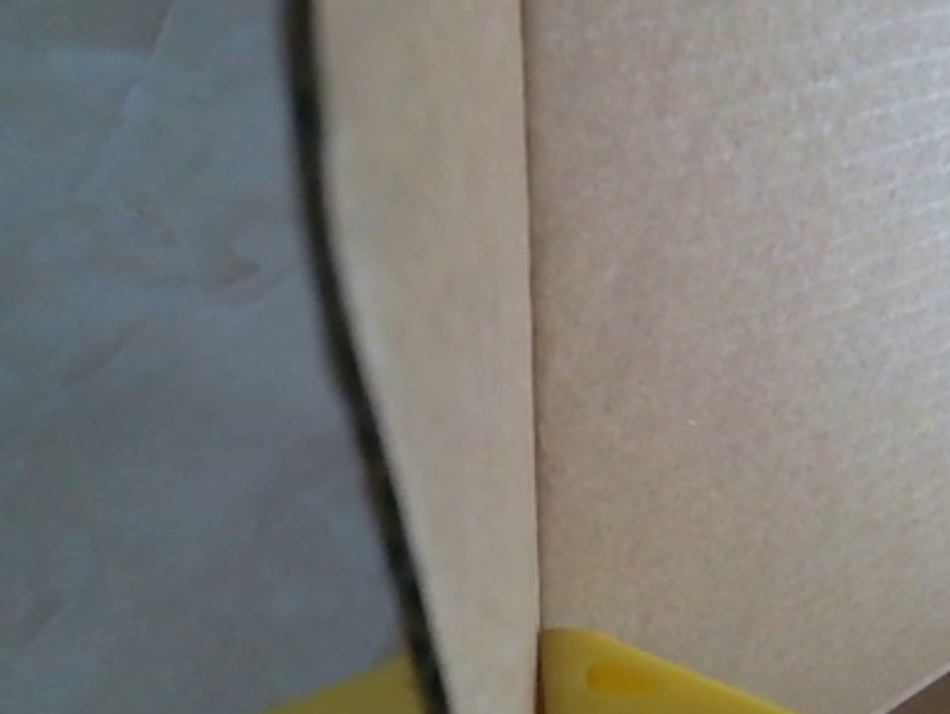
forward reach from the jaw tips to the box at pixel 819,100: 20 mm
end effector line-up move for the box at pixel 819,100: right: 26 mm, up: 51 mm
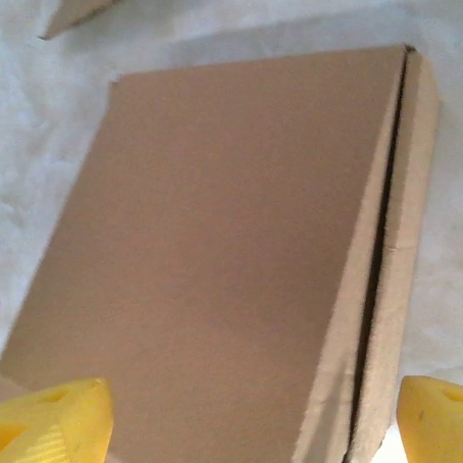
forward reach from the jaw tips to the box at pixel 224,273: 52 mm
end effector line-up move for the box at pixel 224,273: left: 10 mm, up: 3 mm
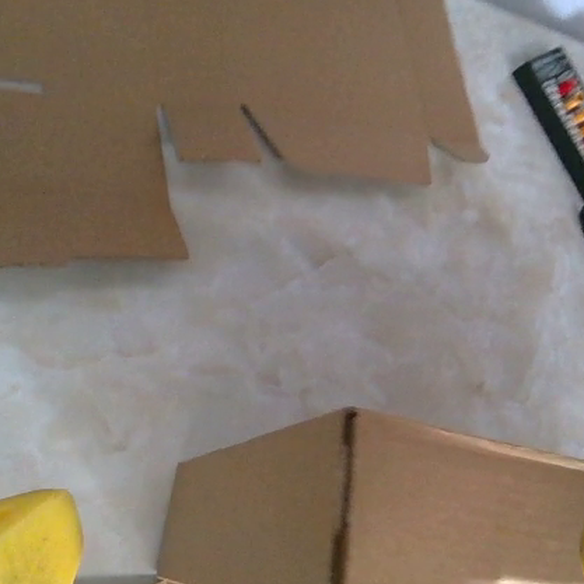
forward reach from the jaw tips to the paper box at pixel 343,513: 31 mm
